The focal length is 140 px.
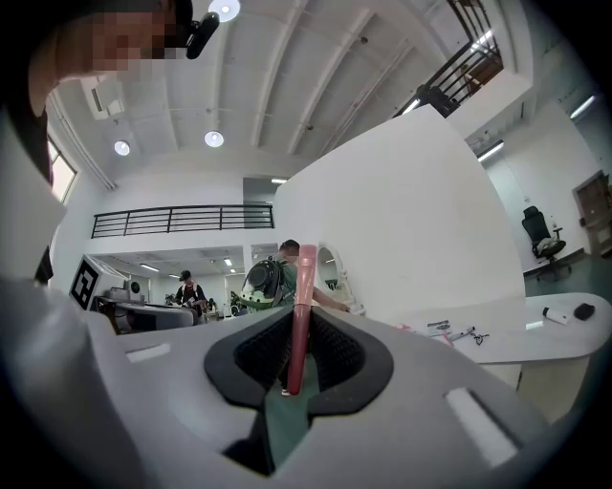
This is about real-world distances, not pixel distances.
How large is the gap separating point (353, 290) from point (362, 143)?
4.879 feet

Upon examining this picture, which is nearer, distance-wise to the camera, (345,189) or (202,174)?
(345,189)

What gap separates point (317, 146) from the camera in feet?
17.233

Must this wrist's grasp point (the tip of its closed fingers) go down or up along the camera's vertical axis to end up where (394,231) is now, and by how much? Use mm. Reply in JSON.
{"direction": "up", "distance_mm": 123}

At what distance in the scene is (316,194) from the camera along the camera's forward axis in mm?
2004

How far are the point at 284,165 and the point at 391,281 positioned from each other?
18.018 ft

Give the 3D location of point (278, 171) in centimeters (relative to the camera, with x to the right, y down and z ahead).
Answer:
(-102.2, -259.8, 503.3)

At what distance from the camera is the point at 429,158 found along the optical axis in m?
0.684

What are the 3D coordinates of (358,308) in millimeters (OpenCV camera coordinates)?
(499, 657, 1264)

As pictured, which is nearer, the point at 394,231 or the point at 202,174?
the point at 394,231

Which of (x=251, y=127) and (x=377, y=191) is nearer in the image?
(x=377, y=191)

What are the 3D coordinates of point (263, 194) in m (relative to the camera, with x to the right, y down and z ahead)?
(-1.624, -1.772, 5.226)

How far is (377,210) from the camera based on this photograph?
3.726ft

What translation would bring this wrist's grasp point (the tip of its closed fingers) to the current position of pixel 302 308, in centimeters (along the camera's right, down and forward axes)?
(0.5, -0.5, -1.1)

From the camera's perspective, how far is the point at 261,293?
3.747ft

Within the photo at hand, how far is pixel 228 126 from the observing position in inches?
149.03

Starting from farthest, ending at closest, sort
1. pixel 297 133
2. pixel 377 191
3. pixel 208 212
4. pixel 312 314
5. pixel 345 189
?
pixel 297 133
pixel 208 212
pixel 345 189
pixel 377 191
pixel 312 314

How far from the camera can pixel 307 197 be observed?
2.272 m

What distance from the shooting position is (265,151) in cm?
507.4

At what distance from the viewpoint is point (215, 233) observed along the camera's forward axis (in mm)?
3508

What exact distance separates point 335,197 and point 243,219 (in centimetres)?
329.7

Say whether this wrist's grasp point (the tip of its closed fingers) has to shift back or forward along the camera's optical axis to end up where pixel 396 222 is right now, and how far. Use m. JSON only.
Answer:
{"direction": "forward", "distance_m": 0.874}

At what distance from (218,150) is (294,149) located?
9.615 feet

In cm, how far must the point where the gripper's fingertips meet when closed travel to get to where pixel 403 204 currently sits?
112.5

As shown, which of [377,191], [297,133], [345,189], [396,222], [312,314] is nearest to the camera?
[312,314]

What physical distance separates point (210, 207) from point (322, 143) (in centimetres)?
475.6

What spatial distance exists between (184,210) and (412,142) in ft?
16.584
